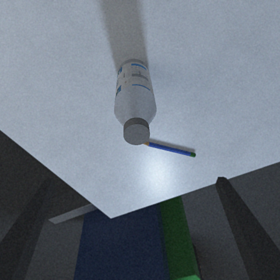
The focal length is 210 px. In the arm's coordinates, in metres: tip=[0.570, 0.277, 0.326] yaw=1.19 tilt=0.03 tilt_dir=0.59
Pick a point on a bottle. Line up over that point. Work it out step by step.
Bottle: pixel (135, 101)
Where the gripper would land: (130, 37)
Offset right in the image: about 0.003 m
Offset up in the image: about -0.038 m
Image right, in the arm's axes = (cos(yaw), sin(yaw)) = (cos(1.19), sin(1.19)) = (0.372, 0.928)
Image up, in the arm's axes = (-sin(yaw), cos(yaw)) = (-0.928, 0.372)
Move = offset right * image right + offset up * image up = 0.003 * (0.372, 0.928) + (-0.038) * (-0.928, 0.372) = (0.036, -0.011) m
Target = tip + move = (0.570, 0.277) + (0.036, -0.011) = (0.606, 0.266) m
Length of the move = sqrt(0.036^2 + (-0.011)^2) = 0.038 m
Lined up to begin with (within 0.02 m)? 0.038 >= 0.02, so no
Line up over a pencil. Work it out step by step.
Pencil: pixel (170, 149)
Where the gripper would land: (130, 37)
Offset right in the image: about 0.084 m
Offset up in the image: about -0.228 m
Image right, in the arm's axes = (cos(yaw), sin(yaw)) = (cos(1.19), sin(1.19)) = (0.372, 0.928)
Image up, in the arm's axes = (-sin(yaw), cos(yaw)) = (-0.928, 0.372)
Move = offset right * image right + offset up * image up = 0.084 * (0.372, 0.928) + (-0.228) * (-0.928, 0.372) = (0.243, -0.007) m
Target = tip + move = (0.570, 0.277) + (0.243, -0.007) = (0.813, 0.270) m
Length of the move = sqrt(0.243^2 + (-0.007)^2) = 0.243 m
Lined up to begin with (within 0.02 m)? 0.243 >= 0.02, so no
